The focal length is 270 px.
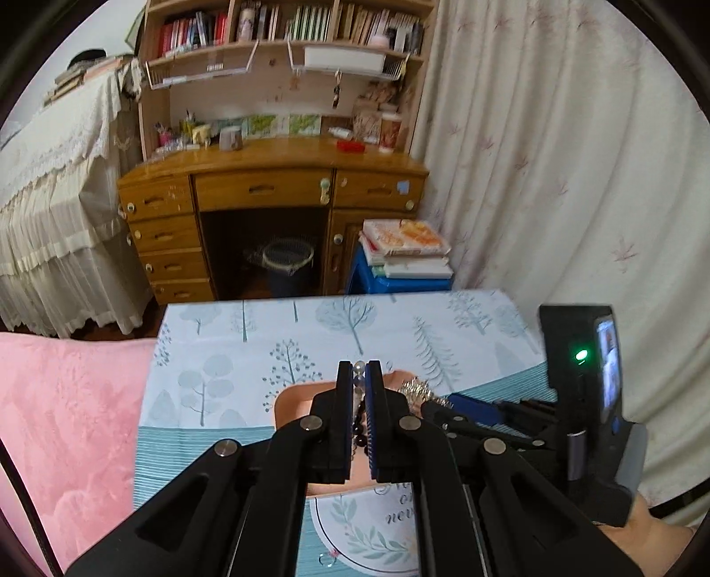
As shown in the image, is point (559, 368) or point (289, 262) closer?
point (559, 368)

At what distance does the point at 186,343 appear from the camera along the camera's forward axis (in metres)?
0.354

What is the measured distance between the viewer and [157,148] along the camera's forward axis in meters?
0.864

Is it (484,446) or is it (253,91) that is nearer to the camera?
(484,446)

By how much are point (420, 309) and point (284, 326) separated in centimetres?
23.1

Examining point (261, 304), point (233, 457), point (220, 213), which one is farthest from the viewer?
point (220, 213)

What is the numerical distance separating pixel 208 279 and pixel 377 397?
115.4 cm

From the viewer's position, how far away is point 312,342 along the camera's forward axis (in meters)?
0.392

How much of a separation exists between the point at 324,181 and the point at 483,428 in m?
0.896

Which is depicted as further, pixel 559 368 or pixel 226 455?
pixel 559 368

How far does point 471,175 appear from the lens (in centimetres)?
75.7

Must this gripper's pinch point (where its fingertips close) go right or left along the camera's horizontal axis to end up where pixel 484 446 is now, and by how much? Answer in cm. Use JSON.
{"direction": "right", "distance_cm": 3.7}

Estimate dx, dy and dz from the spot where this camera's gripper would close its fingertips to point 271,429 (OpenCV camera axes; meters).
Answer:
(-0.098, 0.119, 0.161)

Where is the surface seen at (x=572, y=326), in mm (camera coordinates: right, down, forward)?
(95, 11, 90)

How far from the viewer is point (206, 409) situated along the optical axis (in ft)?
0.960

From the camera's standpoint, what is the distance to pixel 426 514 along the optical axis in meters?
0.044

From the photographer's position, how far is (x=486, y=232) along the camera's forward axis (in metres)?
0.708

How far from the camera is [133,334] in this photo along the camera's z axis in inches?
39.93

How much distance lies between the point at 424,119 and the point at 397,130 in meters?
0.126

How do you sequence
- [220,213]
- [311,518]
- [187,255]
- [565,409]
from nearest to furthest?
1. [565,409]
2. [311,518]
3. [187,255]
4. [220,213]

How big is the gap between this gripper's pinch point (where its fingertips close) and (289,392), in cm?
19.0

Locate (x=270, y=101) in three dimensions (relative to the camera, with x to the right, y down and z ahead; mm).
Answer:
(-406, -970, 1021)

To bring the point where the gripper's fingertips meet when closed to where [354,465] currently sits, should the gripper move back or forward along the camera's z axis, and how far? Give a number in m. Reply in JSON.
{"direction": "forward", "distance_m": 0.142}

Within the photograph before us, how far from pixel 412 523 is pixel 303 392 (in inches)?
8.01

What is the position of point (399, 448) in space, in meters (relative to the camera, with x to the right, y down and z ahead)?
(0.013, 0.043, 0.071)

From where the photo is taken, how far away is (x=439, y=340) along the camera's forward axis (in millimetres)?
425

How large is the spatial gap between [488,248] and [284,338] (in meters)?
0.634
